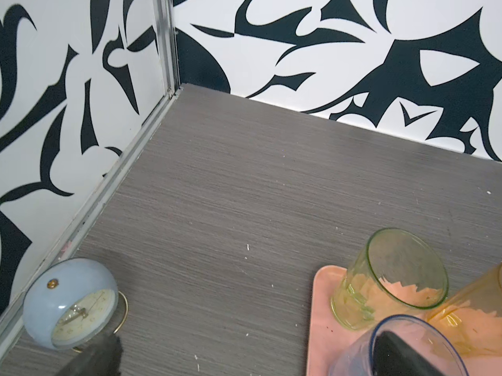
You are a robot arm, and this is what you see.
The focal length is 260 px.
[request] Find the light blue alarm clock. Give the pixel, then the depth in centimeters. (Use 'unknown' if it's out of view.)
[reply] column 70, row 302, 26.8 centimetres
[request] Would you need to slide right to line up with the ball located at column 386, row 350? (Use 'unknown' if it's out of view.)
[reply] unknown
